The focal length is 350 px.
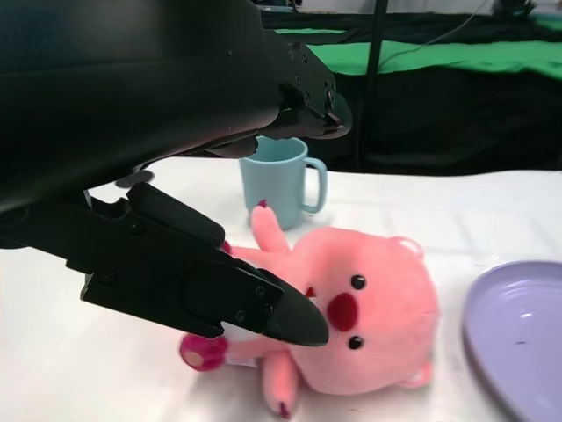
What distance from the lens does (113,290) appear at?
3.35 inches

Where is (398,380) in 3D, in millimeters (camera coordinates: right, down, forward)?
(78, 117, 240)

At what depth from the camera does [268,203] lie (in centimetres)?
40.2

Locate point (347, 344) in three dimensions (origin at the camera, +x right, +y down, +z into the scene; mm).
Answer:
(40, 87, 228)

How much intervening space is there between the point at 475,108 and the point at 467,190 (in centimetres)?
34.3

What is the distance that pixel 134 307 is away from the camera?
0.089 m

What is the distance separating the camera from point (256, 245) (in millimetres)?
405

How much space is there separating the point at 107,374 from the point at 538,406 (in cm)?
32.6

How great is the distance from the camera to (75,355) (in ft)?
0.959

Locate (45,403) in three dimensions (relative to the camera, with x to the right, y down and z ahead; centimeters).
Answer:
(-18.1, 14.5, 26.0)

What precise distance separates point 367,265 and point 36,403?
10.52 inches

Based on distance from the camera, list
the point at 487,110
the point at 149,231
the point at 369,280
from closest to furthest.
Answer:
the point at 149,231 → the point at 369,280 → the point at 487,110

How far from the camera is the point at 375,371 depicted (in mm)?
229

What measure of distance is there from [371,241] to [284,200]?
0.161 metres

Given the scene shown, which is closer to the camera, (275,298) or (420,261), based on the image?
(275,298)

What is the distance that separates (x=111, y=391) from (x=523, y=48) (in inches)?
39.50

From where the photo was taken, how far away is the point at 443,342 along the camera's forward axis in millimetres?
297

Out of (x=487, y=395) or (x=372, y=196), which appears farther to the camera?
(x=372, y=196)

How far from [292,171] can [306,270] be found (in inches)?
6.41

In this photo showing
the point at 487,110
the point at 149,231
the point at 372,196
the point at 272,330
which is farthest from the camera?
the point at 487,110

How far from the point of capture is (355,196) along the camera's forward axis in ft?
1.622

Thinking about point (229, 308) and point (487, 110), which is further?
point (487, 110)

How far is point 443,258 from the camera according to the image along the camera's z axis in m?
0.385
